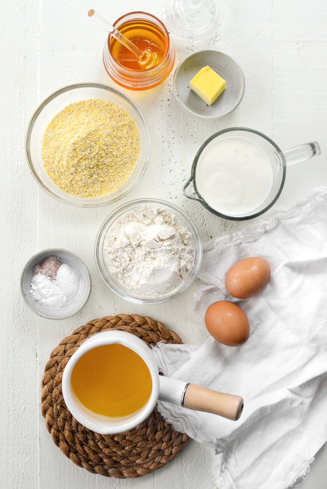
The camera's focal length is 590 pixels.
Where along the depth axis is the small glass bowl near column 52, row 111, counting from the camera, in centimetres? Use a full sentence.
Looking through the camera, the small glass bowl near column 52, row 111 is about 74.2 centimetres away.
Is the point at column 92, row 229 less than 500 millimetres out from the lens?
no
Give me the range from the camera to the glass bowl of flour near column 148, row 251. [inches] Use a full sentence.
Measured from the camera, the glass bowl of flour near column 148, row 251 is 27.0 inches away.
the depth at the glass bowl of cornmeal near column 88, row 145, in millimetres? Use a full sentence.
Looking through the camera, the glass bowl of cornmeal near column 88, row 145 is about 697 millimetres away.
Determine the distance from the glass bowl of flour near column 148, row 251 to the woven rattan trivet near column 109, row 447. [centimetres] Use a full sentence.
Going straight from the glass bowl of flour near column 148, row 251 to the woven rattan trivet near column 109, row 447 covers 24.3 centimetres.
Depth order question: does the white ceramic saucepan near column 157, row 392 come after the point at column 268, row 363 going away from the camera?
no
